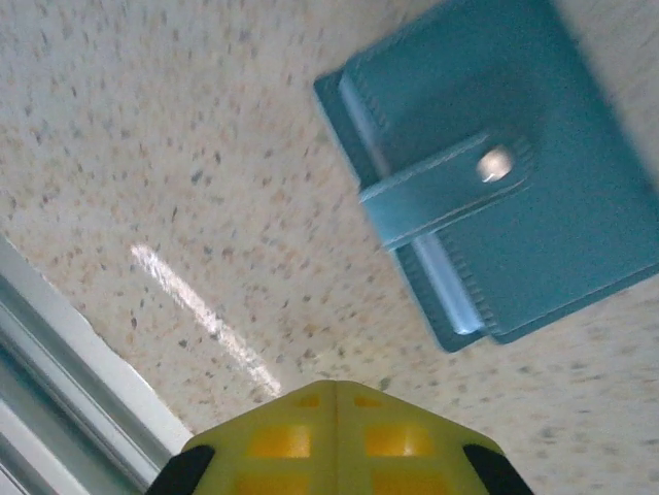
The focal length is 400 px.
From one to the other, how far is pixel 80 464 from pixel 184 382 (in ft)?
0.179

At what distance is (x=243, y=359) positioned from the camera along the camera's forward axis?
0.146 meters

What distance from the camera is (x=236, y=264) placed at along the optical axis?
14.6 cm

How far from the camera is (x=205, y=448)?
0.063m

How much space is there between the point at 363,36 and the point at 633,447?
0.561 ft

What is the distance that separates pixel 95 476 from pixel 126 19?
174 mm

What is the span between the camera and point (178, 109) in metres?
0.148

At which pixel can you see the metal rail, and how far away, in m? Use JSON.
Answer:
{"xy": [62, 382], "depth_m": 0.158}

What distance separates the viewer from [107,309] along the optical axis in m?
0.149

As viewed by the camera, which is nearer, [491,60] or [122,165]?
[491,60]

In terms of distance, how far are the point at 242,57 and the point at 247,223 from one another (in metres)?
0.061

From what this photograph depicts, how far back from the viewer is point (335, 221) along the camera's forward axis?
144 millimetres

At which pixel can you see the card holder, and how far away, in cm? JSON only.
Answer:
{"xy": [515, 175], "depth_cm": 12.2}

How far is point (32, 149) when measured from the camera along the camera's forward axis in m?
0.151

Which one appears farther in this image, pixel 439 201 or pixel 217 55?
pixel 217 55

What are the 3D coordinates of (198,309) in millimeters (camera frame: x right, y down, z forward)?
(-48, 21, 147)

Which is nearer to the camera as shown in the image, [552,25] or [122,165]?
[552,25]

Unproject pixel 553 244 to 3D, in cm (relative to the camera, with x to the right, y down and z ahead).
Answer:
(6.8, -0.2, 12.2)

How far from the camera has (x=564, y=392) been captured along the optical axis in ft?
0.455
